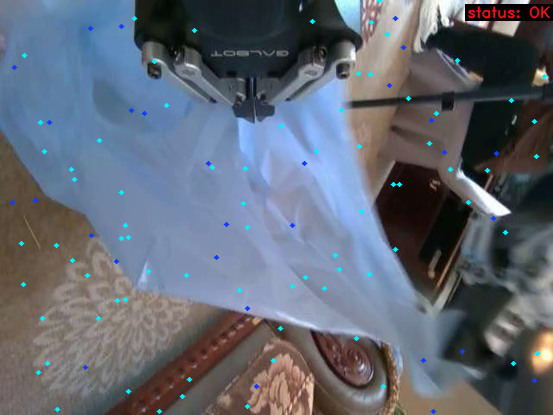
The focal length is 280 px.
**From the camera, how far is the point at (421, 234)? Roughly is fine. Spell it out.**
Two hundred twenty-one centimetres

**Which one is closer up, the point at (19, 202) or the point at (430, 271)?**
The point at (19, 202)

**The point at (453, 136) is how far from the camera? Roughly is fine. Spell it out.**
One hundred sixty-three centimetres

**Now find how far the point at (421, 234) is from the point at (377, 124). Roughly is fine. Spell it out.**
Ninety-six centimetres

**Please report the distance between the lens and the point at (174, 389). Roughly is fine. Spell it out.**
Seventy-nine centimetres

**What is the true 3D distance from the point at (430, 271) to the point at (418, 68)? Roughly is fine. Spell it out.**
One hundred nineteen centimetres

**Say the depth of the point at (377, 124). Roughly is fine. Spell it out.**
One hundred sixty-four centimetres

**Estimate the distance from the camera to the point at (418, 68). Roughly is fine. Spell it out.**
One hundred sixty-six centimetres

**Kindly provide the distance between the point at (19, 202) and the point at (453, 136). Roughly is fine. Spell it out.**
One hundred ninety centimetres

